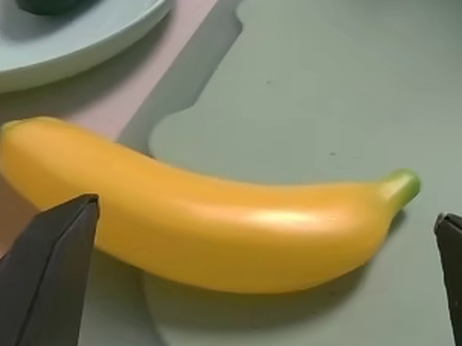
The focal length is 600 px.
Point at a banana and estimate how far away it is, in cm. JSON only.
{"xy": [192, 229], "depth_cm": 18.3}
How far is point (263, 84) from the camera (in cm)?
26.7
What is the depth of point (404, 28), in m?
0.286
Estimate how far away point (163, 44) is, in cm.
29.3
